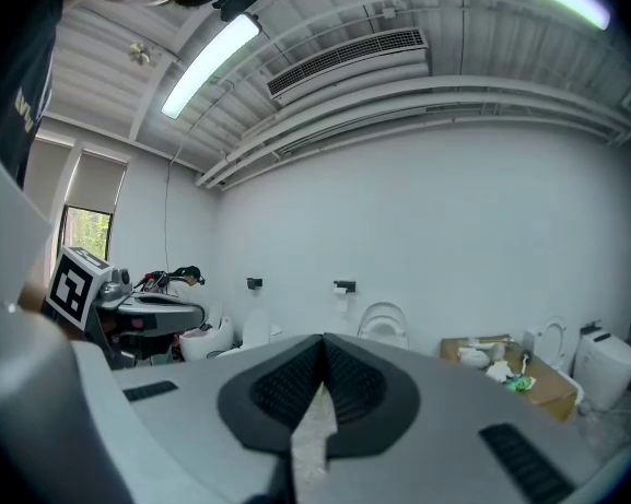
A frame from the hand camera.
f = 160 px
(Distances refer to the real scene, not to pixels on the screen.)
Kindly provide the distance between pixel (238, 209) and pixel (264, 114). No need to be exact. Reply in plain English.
My estimate is 1294mm.
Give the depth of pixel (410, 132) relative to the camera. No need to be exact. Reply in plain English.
Approximately 1175mm.
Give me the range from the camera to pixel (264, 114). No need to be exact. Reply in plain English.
Depth: 1433mm.
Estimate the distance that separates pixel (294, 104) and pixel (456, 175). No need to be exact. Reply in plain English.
Just about 1469mm.
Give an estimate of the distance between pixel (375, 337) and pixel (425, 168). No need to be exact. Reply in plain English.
Approximately 1383mm.
